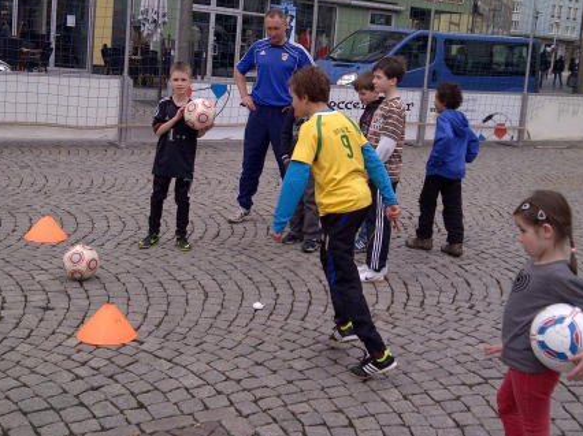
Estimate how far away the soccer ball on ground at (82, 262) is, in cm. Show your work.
Opposite edges: (80, 243), (80, 281)
True size: about 25.9 cm
Size in pixels = 281 - 243 = 38 px
Focal length: about 760 px
Depth = focal length * true size / size in pixels = 760 * 25.9 / 38 = 518.0 cm
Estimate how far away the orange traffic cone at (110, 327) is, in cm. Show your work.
Opposite edges: (76, 334), (136, 334)
True size: about 35.0 cm
Size in pixels = 136 - 76 = 60 px
Depth = focal length * true size / size in pixels = 760 * 35.0 / 60 = 443.3 cm
